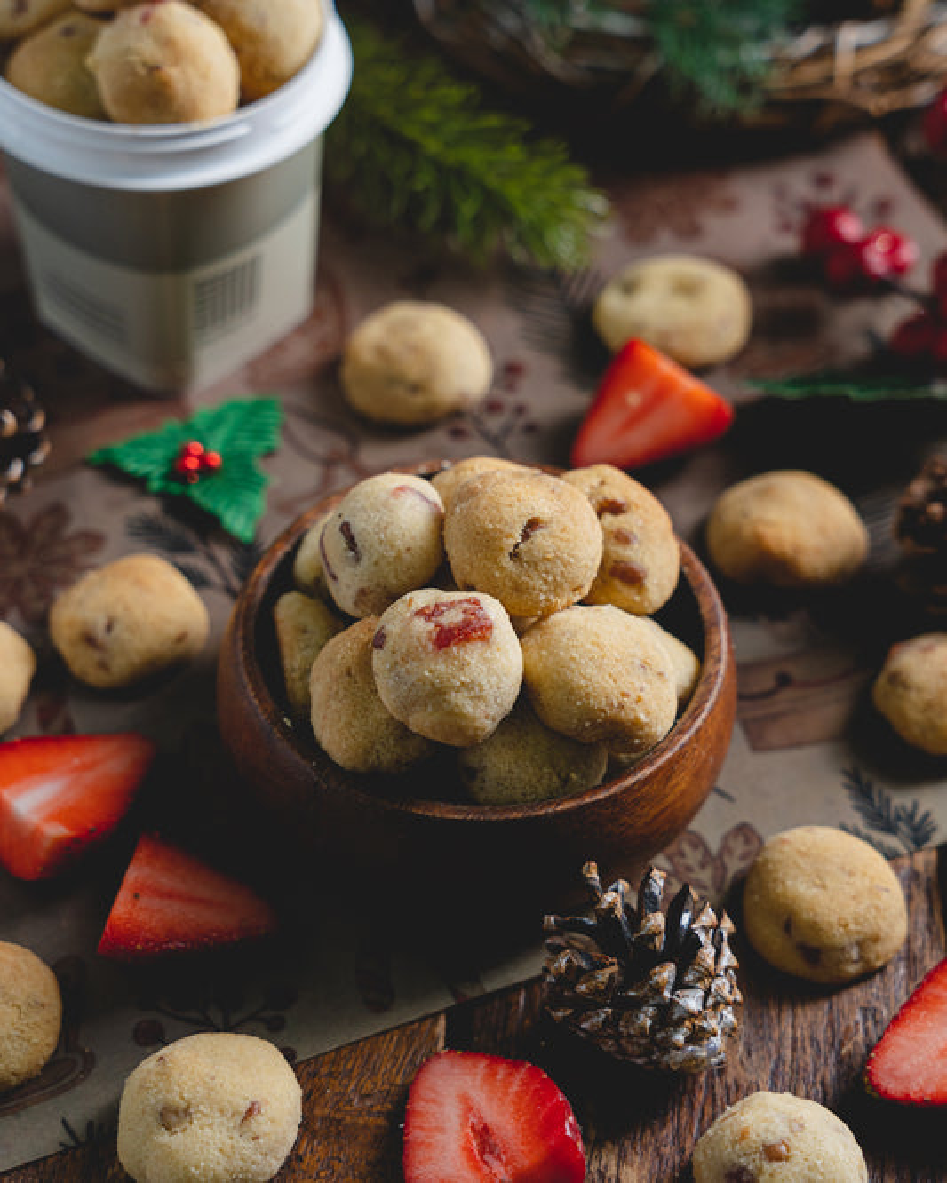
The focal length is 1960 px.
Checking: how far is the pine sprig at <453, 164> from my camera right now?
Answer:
0.580 m
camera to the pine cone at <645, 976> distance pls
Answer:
0.406 m
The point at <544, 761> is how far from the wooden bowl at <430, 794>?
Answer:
0.028 m
